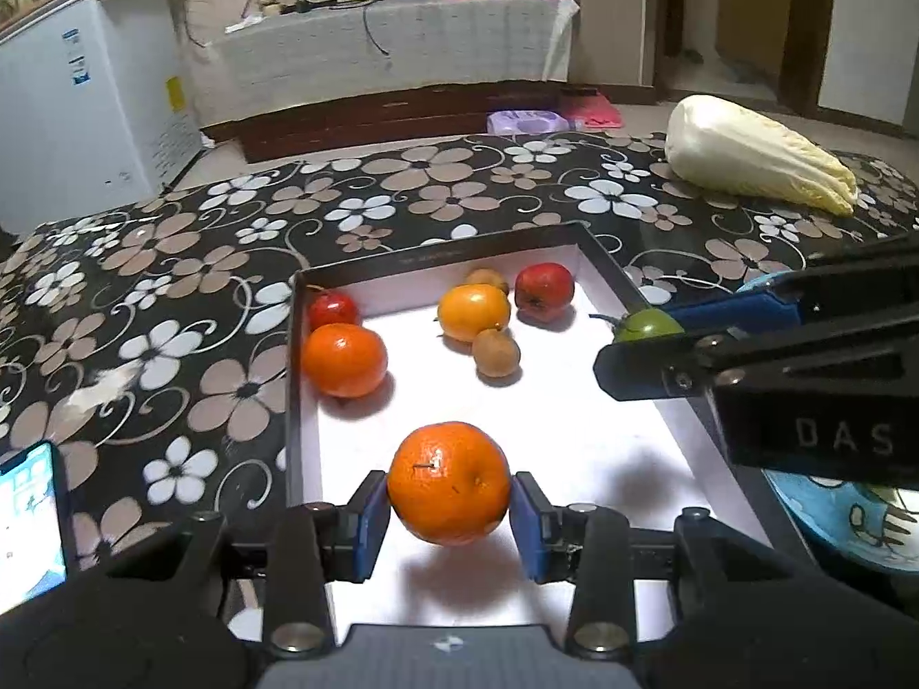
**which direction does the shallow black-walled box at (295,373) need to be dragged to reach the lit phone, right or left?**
left

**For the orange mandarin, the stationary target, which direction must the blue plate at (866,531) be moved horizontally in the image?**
left

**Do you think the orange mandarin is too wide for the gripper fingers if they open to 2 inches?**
no

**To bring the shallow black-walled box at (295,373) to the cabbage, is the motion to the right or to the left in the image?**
right

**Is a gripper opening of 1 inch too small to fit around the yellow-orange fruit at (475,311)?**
yes

